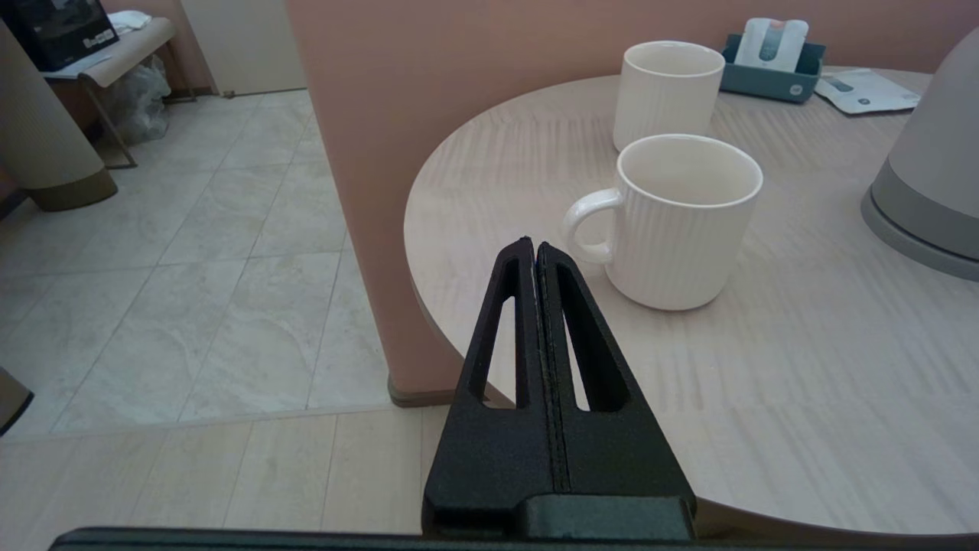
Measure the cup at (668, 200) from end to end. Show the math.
Physical size ≈ 12.2 cm
Opposite edges: (623, 292), (701, 136)
Apparent size = √((701 - 623)² + (292 - 136)²) = 174 px
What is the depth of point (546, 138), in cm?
53.3
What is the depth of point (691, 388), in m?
0.300
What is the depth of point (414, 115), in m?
0.665
